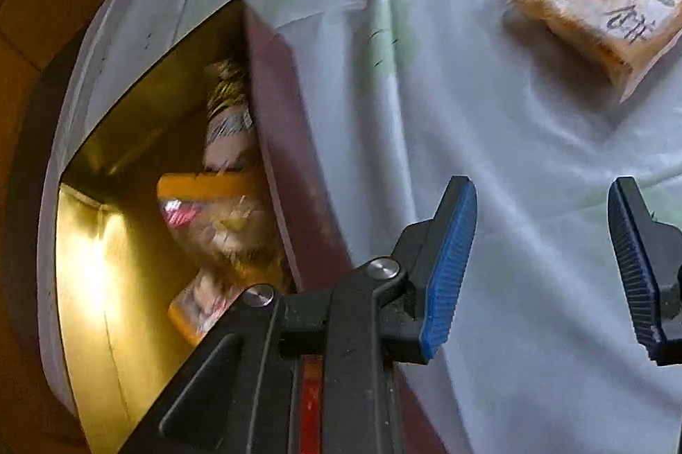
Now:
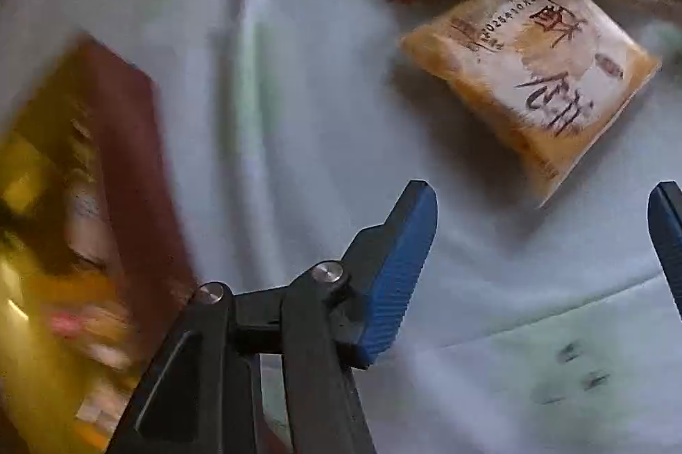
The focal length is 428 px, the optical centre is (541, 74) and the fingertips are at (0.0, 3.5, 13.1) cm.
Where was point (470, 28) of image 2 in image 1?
out of view
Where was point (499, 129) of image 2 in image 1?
[588, 47]
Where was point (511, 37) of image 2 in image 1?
out of view
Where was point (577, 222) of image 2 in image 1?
[651, 118]
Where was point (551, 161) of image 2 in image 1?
[627, 60]
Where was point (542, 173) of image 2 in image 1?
[622, 70]
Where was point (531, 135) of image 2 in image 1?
[611, 43]
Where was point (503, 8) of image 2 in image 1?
out of view
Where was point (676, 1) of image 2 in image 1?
out of view
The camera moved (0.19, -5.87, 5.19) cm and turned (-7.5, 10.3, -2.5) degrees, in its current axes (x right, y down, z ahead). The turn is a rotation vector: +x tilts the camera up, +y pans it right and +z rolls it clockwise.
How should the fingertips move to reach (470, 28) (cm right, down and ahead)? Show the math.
In image 1: out of view, so can't triangulate
Estimated depth ≈ 16.1 cm
Right of the camera = (x - centre x) · depth / focal length = (470 - 541) · 16.1 / 428 = -2.7 cm
Down from the camera = (y - centre y) · depth / focal length = (28 - 74) · 16.1 / 428 = -1.7 cm
From the fingertips = (right, down, depth) - fingertips = (-2.7, -1.7, 16.1) - (0.0, 3.5, 13.1) = (-2.7, -5.2, 3.0) cm
If I closed now, would that point be between the fingertips? no
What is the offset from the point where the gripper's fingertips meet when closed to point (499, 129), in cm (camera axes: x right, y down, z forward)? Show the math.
In image 1: (588, 47)
Lens distortion: small
Corrected for the turn = (588, 47) rotated by (7.5, -10.3, 2.5) degrees = (513, -10)
Disparity in y = -10 - 129 = -139 px
Pixels from centre = -10 - 74 = -84 px
Depth = (focal length · move down - pixels from centre · move ahead) / disparity = (428 · (-5.87) - (-84) · 5.19) / (-139) = (-2512.36 - (-435.96)) / (-139) = -2076.4 / (-139) = 14.9 cm
Right of the camera = (x - centre x) · depth / focal length = (499 - 541) · 14.9 / 428 = -1.5 cm
Down from the camera = (y - centre y) · depth / focal length = (129 - 74) · 14.9 / 428 = 1.9 cm
From the fingertips = (right, down, depth) - fingertips = (-1.5, 1.9, 14.9) - (0.0, 3.5, 13.1) = (-1.5, -1.6, 1.8) cm
If I closed now, would that point be between the fingertips? no
